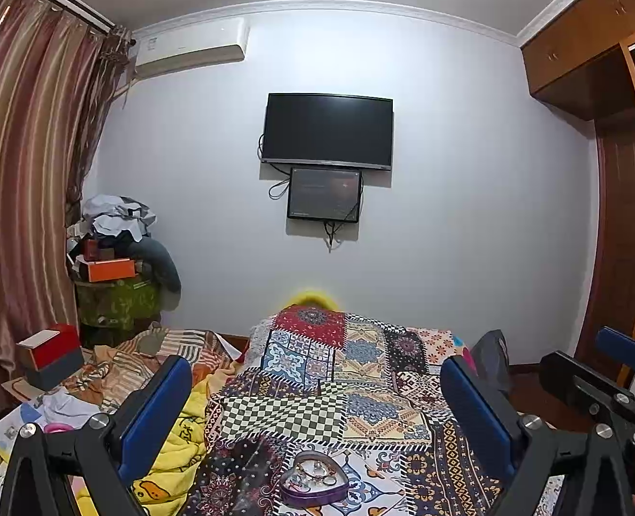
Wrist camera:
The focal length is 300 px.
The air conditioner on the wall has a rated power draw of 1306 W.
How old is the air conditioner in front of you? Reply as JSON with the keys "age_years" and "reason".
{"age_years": null, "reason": "The age of the air conditioner can't be told from the photo."}

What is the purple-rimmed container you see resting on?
The patchwork bedspread

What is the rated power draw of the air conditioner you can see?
1306 W

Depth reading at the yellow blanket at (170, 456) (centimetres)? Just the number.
42

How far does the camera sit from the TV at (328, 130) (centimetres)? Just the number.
155

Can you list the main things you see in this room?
I see a wall-mounted screen with a dark box below it, an air conditioner, striped curtains, a bed with a patchwork cover, a purple-rimmed container, a yellow cloth, piled clothes and boxes, and wooden cabinets.

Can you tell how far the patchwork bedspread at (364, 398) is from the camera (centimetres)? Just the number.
59

